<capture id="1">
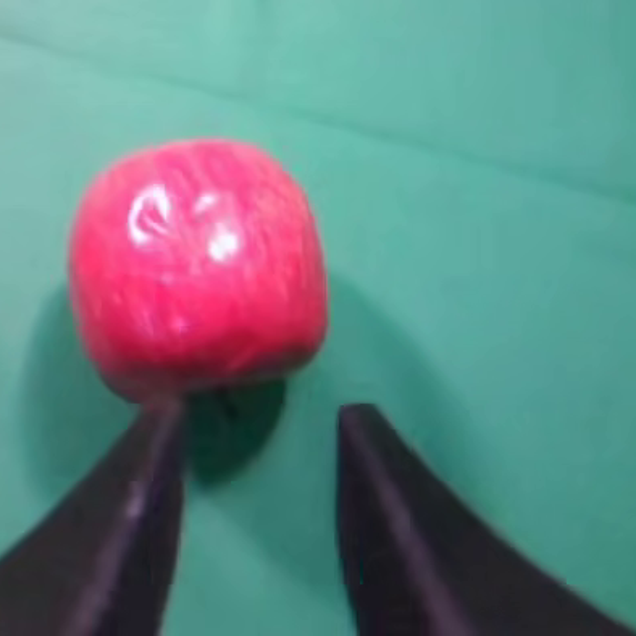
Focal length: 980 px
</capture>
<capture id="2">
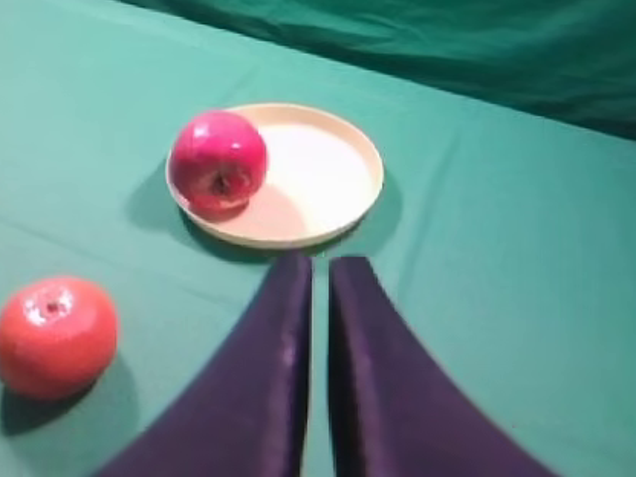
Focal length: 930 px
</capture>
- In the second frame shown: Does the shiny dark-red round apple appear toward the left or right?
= left
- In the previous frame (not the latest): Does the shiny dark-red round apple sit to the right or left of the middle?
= left
